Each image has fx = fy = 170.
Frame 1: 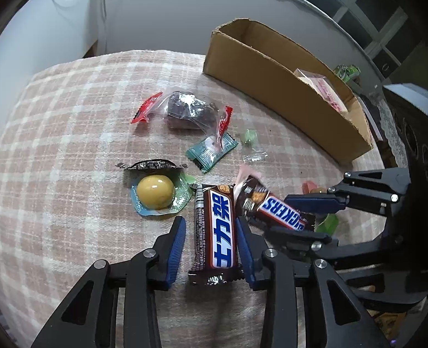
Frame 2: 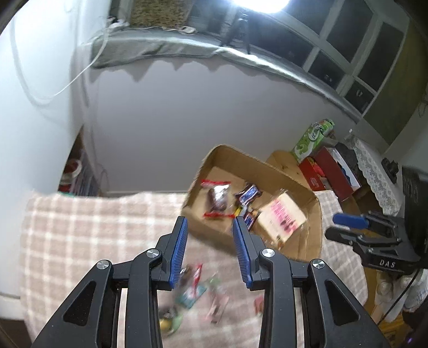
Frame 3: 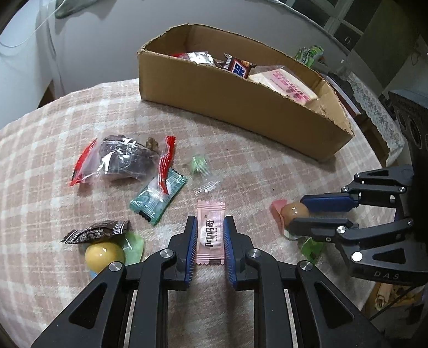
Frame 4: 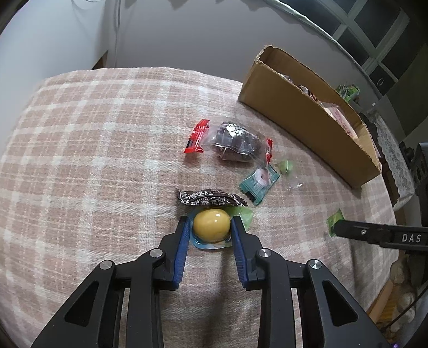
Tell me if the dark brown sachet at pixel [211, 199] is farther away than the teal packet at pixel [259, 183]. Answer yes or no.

No.

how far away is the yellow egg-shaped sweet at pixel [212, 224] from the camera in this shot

Close to 10.9 cm.

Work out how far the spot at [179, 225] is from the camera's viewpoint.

I'd estimate 10.4 cm.

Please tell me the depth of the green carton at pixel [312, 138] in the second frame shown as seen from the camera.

The green carton at pixel [312, 138] in the second frame shown sits about 82.6 cm away.

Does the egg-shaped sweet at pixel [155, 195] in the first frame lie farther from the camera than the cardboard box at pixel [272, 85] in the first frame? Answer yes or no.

No.

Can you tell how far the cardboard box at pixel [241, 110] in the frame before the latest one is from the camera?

The cardboard box at pixel [241, 110] in the frame before the latest one sits about 15.8 cm away.

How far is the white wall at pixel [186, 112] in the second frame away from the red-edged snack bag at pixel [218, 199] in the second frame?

Approximately 45.0 cm.

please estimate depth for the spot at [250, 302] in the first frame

It's about 10.9 cm away.

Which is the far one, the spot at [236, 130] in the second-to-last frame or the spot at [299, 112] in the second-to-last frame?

the spot at [236, 130] in the second-to-last frame

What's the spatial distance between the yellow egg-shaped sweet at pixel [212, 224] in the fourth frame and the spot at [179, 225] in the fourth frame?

2.1 cm or so.

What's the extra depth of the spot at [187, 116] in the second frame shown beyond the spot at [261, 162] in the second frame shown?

The spot at [187, 116] in the second frame shown is 29.9 cm farther back.

